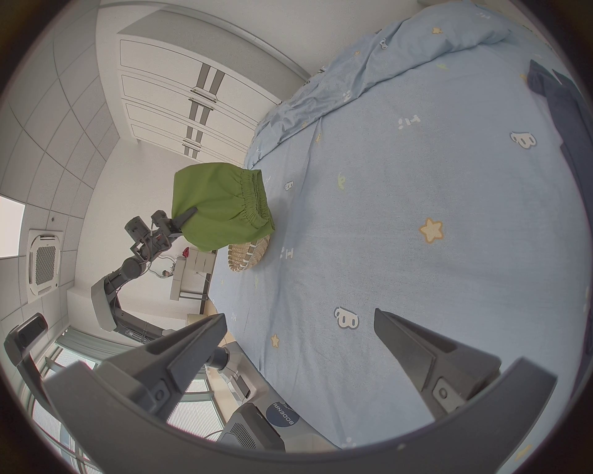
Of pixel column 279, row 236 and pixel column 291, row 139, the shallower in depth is pixel column 279, row 236.
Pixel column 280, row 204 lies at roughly 55.3 centimetres from the camera.
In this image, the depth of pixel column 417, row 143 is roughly 22.7 centimetres.
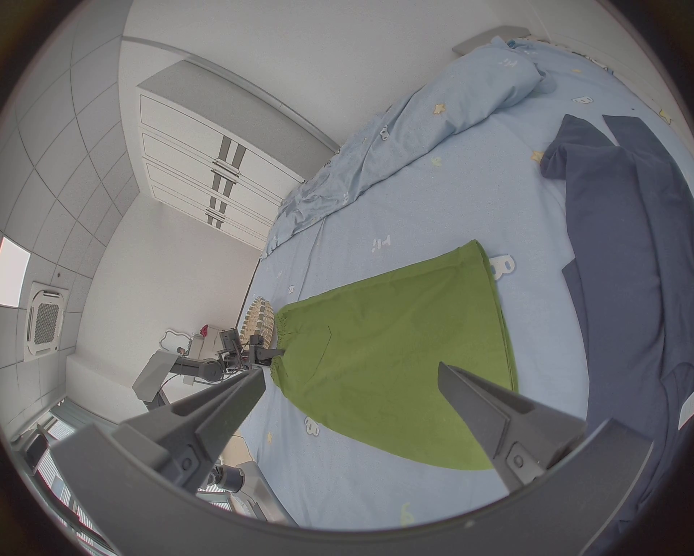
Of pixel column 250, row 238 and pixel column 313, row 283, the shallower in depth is pixel column 313, row 283.
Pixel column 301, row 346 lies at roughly 41.1 centimetres from the camera.
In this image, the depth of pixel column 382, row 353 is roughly 26.4 centimetres.
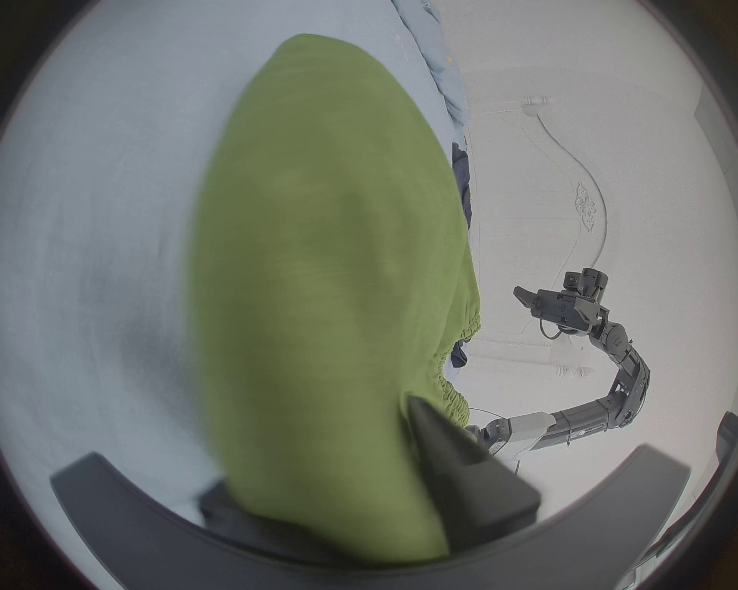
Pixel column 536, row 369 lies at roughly 63.8 centimetres from the camera.
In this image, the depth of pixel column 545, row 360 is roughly 62.1 centimetres.
